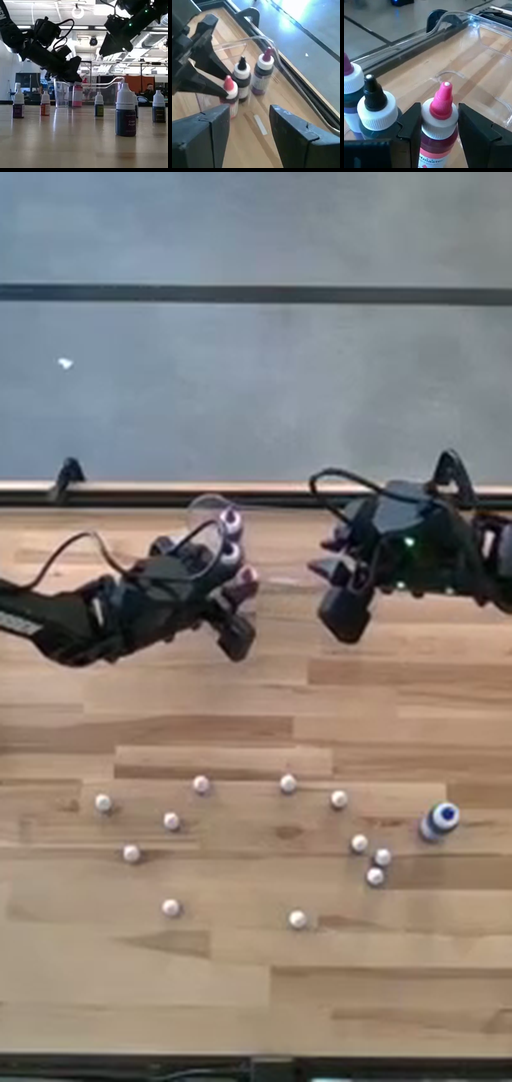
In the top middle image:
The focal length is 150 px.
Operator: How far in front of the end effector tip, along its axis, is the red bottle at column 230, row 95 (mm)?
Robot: 109 millimetres
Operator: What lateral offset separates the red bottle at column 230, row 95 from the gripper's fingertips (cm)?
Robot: Left 2 centimetres
